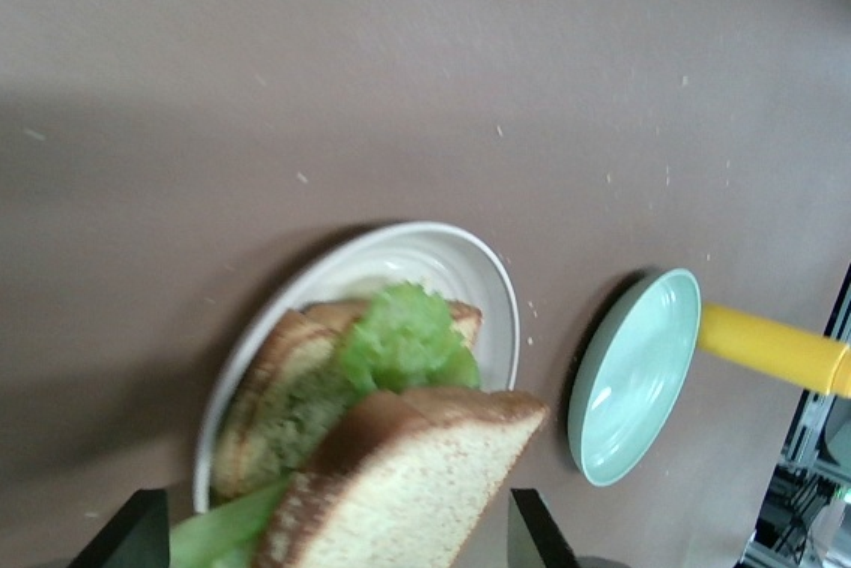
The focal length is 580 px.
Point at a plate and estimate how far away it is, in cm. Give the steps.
Pixel: (636, 358)
Opposite edges: (589, 480), (673, 270)
Size in pixels = √((673 − 589)² + (480 − 270)²) = 226 px
Real size ≈ 19.3 cm
Distance from the camera = focal length × real size / size in pixels = 580 × 19.3 / 226 = 49.5 cm
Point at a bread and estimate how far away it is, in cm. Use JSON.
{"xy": [373, 522], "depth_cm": 22.3}
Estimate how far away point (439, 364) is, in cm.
28.3
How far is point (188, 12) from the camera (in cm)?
19.2
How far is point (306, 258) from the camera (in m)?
0.255
